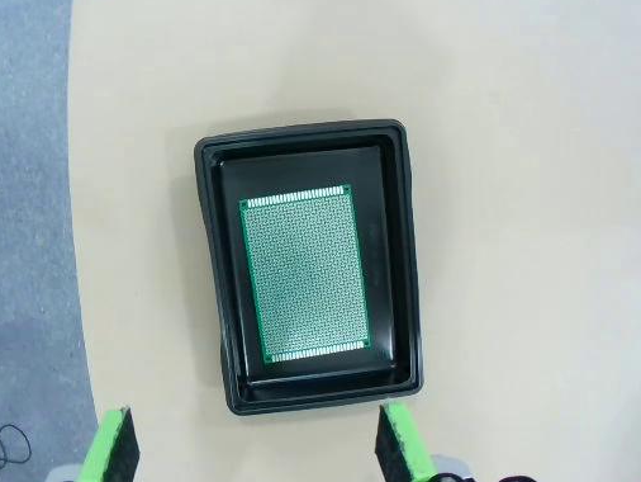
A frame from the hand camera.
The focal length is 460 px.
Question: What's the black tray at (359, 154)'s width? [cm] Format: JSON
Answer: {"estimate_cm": 13.4}

